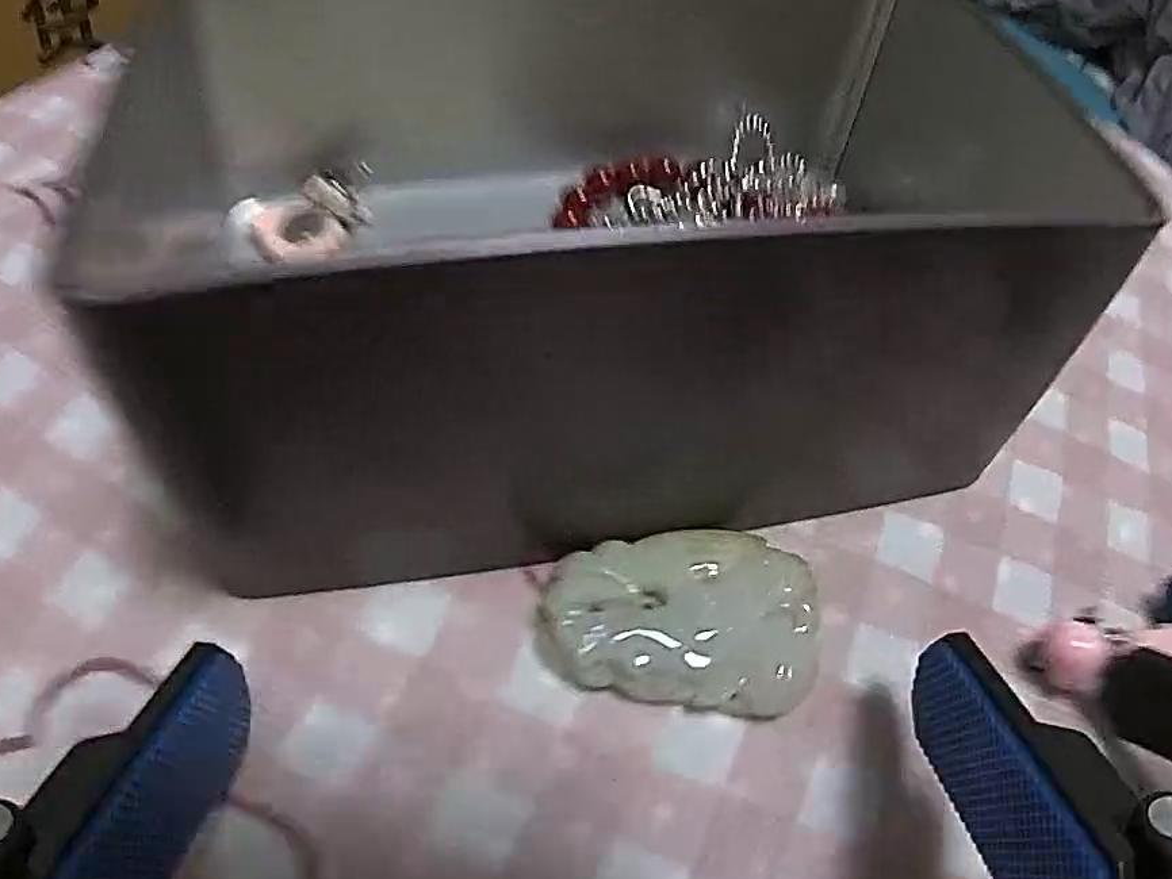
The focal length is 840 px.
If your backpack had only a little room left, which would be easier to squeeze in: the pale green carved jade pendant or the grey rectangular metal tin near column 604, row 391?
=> the pale green carved jade pendant
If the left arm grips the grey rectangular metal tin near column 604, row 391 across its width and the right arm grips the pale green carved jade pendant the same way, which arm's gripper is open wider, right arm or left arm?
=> left arm
